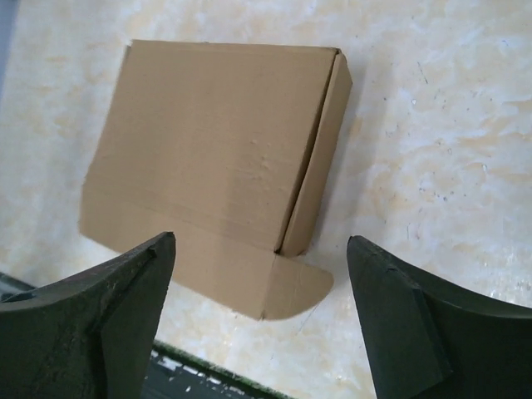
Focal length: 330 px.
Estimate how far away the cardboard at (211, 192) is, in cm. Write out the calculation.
Actual size: about 24.1 cm
Endpoints: (202, 293), (225, 44)
Size in pixels = sqrt((225 - 202)^2 + (293 - 44)^2) = 250 px
Distance = focal length * actual size / size in pixels = 330 * 24.1 / 250 = 31.8 cm
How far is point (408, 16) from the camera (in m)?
0.309
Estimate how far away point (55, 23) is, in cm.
55.9
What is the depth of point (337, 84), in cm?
27.8
